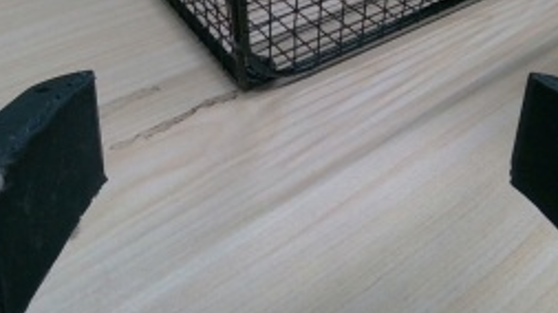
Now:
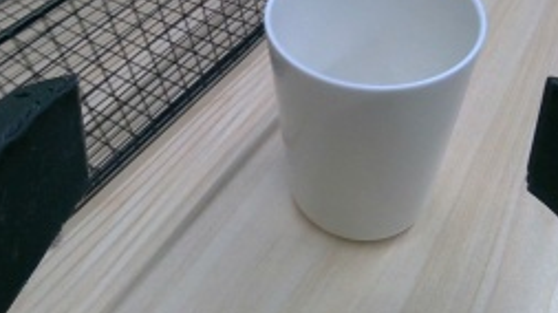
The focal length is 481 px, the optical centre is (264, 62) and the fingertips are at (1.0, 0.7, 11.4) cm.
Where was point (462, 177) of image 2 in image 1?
out of view
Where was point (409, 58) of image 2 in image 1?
out of view
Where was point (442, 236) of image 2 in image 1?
out of view
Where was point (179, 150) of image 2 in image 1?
[433, 47]
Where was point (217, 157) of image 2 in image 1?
[477, 61]
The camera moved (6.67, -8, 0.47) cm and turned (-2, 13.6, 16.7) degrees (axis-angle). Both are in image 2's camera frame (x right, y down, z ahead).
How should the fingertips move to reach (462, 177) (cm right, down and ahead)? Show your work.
Same point in image 1: out of view, so can't triangulate
Estimated depth ~ 22.4 cm
Right of the camera = (x - centre x) * depth / focal length = (462 - 264) * 22.4 / 481 = 9.2 cm
Down from the camera = (y - centre y) * depth / focal length = (177 - 62) * 22.4 / 481 = 5.4 cm
From the fingertips = (right, down, depth) - fingertips = (9.2, 5.4, 22.4) - (1.0, 0.7, 11.4) = (8.2, 4.7, 11.0) cm
Between the fingers? no
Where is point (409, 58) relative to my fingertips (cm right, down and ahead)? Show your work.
Same point in image 1: out of view, so can't triangulate
Estimated depth ~ 20.6 cm
Right of the camera = (x - centre x) * depth / focal length = (409 - 264) * 20.6 / 481 = 6.2 cm
Down from the camera = (y - centre y) * depth / focal length = (58 - 62) * 20.6 / 481 = -0.2 cm
From the fingertips = (right, down, depth) - fingertips = (6.2, -0.2, 20.6) - (1.0, 0.7, 11.4) = (5.2, -0.9, 9.2) cm
Between the fingers? no
